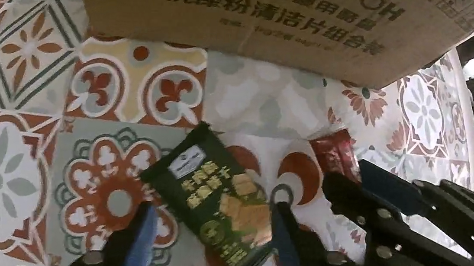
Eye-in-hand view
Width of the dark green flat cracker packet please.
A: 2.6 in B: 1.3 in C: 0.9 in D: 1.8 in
D: 1.8 in
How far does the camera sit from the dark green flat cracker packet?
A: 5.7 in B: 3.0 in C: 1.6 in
A: 5.7 in
